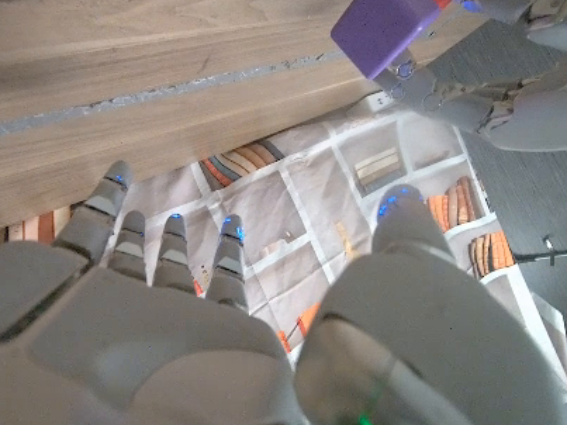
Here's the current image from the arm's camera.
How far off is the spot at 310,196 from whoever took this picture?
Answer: 68.1 centimeters
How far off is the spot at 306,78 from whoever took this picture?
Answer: 48.3 centimeters
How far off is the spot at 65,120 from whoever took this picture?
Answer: 25.5 centimeters
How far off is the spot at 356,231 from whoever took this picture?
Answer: 72.4 centimeters
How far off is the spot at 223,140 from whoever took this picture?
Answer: 54.7 centimeters
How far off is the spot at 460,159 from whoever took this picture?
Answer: 91.6 centimeters
